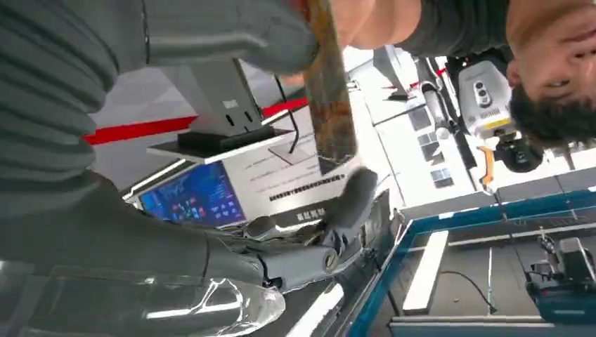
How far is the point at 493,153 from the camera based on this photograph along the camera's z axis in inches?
60.18

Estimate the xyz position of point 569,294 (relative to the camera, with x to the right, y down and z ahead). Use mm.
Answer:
(1286, 590, 1432)

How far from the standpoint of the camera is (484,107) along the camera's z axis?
1.484 m

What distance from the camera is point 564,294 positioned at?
56.77 inches

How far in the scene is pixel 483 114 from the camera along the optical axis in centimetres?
149.3

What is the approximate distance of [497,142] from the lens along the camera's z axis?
5.276 feet

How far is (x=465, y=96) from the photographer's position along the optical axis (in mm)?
1514

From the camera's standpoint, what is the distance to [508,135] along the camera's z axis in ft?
4.976

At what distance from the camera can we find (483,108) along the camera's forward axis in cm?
148.9

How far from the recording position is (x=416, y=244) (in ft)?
12.394
